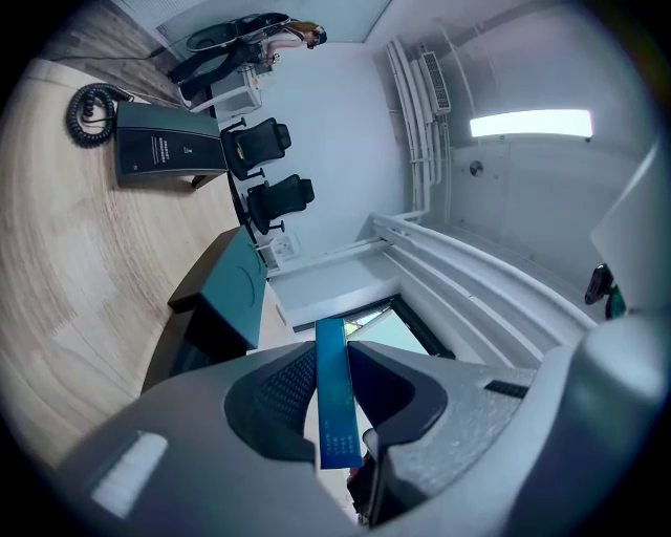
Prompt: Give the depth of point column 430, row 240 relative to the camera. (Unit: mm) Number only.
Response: 1357

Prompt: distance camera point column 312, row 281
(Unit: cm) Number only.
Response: 213.1

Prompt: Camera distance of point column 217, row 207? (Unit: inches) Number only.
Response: 13.8

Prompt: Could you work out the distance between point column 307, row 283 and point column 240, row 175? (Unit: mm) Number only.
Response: 1516

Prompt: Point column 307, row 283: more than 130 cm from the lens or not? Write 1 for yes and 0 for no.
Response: 1

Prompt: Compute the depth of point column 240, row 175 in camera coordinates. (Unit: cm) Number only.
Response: 135.5

